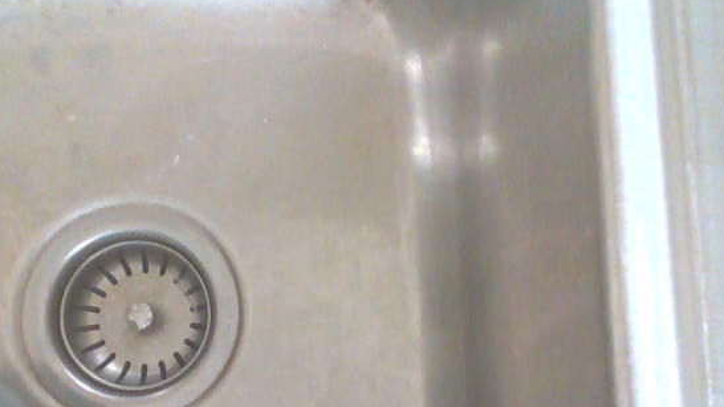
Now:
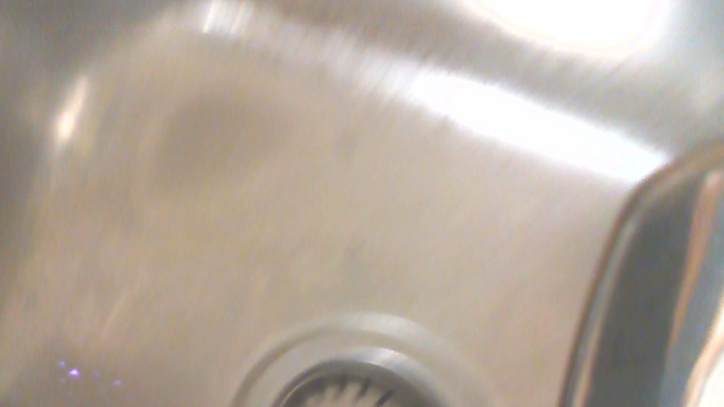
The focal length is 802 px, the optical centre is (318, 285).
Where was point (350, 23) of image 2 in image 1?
out of view
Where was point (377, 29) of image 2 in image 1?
out of view
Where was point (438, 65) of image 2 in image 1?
out of view
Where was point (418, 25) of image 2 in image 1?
out of view
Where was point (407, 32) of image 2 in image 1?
out of view
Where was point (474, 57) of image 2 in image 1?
out of view
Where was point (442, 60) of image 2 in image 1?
out of view
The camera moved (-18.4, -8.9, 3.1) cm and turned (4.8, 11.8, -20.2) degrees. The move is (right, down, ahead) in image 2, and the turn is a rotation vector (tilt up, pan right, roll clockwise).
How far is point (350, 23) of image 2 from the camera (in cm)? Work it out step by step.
Same point in image 1: out of view, so can't triangulate
Depth ~ 37.6 cm
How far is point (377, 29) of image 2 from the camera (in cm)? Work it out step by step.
Same point in image 1: out of view, so can't triangulate
Depth ~ 37.8 cm
